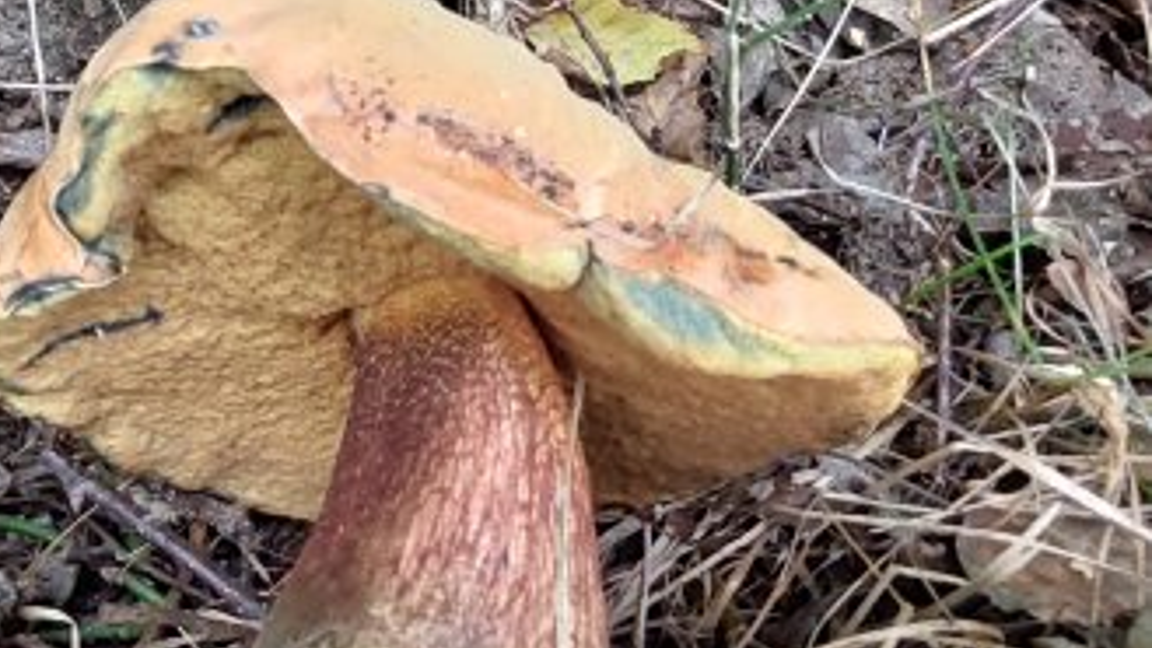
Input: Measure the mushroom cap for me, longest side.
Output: 10.5 cm
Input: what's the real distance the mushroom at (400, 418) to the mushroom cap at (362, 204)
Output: 3.0 cm
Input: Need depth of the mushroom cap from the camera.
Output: 28.6 cm
